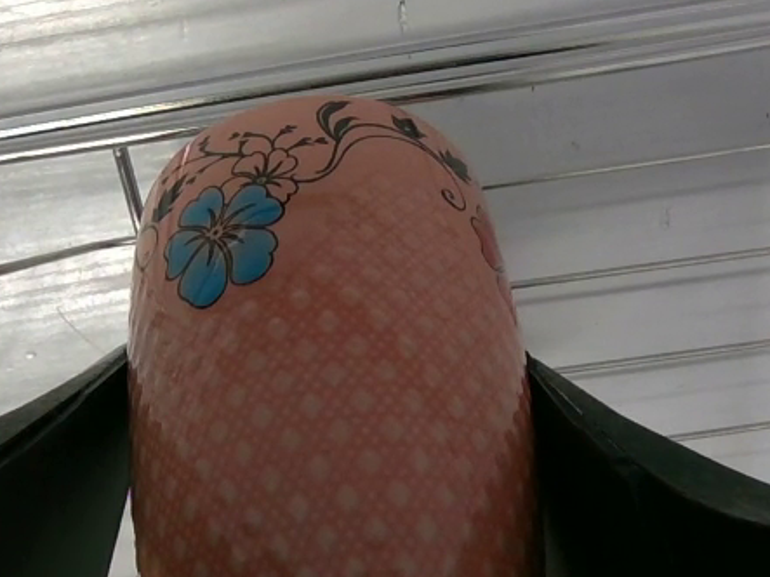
- Relative to the gripper, is the rack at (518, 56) on the left? (yes/no)
- no
- How far away does the terracotta mug sit from the point where this was shot? No need to be exact. Reply in plain English.
- Looks like 0.08 m.
- How far is it, along the gripper's heading, from the fingertips to the rack? No need to be exact. Reply in plain English.
- 0.09 m.
